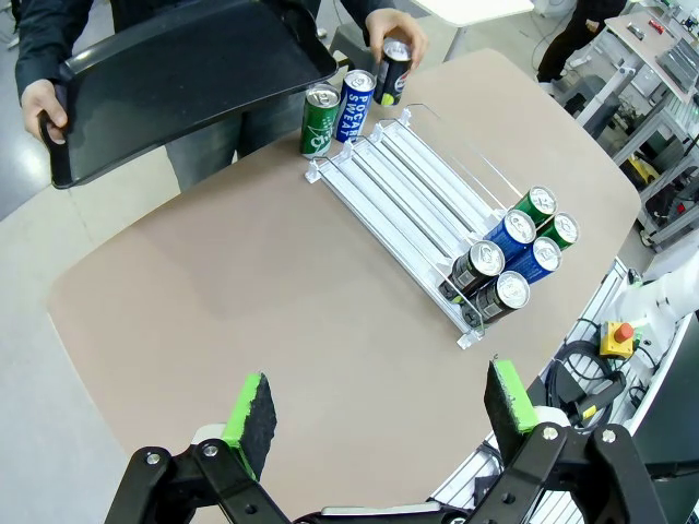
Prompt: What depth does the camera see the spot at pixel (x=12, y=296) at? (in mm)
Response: Approx. 1233 millimetres.

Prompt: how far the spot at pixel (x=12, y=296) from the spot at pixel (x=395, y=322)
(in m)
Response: Approx. 1.63 metres.

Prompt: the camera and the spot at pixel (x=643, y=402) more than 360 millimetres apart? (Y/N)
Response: Y.

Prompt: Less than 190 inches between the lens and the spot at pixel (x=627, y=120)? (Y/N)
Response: Y.

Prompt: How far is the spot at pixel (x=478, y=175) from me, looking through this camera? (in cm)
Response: Approx. 72 centimetres.

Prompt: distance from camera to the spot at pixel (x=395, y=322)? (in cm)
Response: Approx. 58 centimetres.

